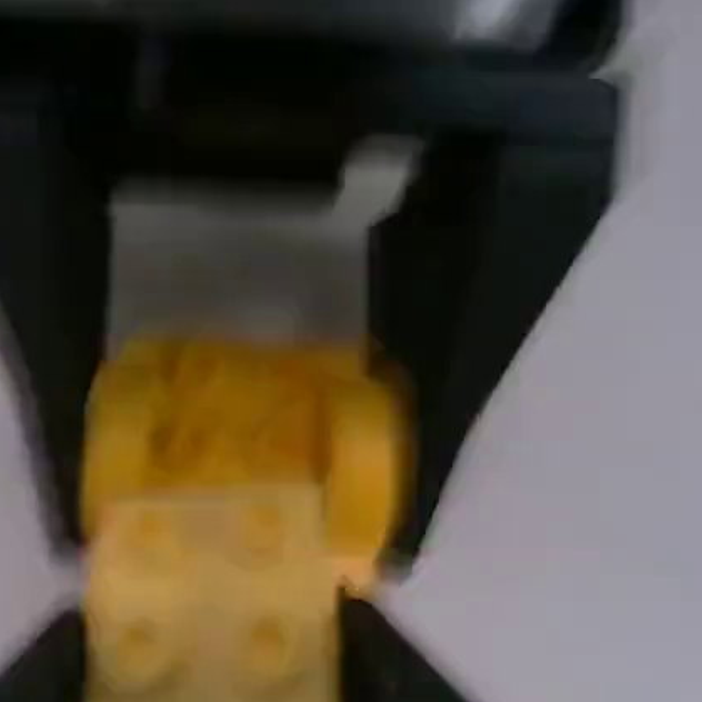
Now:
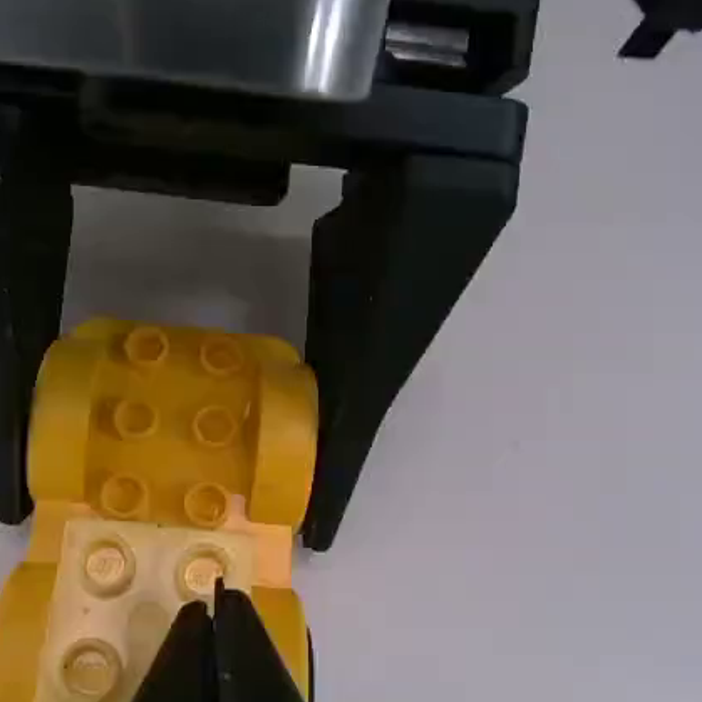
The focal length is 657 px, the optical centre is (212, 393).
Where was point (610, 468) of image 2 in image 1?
[687, 437]
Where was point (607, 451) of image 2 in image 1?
[682, 419]
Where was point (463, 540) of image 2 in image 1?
[527, 515]
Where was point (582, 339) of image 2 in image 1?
[649, 301]
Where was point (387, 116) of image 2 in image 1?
moved
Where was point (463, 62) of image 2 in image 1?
moved
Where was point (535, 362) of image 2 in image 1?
[598, 326]
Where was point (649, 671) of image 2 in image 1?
out of view
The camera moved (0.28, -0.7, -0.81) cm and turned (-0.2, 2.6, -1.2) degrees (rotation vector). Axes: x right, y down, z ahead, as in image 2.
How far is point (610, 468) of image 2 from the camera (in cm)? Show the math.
Same point in image 1: (687, 437)
Lens distortion: small
Without the rotation = (687, 437) rotated by (0.2, -2.6, 1.2) degrees = (642, 443)
Disparity in x = 642 - 610 = 32 px
Pixels from centre = 642 - 212 = 430 px
Depth = (focal length × move right - pixels from centre × move ahead) / disparity = (657 × 0.28 - 430 × (-0.81)) / 32 = (183.96 - (-348.3)) / 32 = 532.26 / 32 = 16.6 cm
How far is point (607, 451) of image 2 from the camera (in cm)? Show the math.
Same point in image 1: (682, 419)
Lens distortion: too large to triangulate
Depth by eye ≈ 16.3 cm
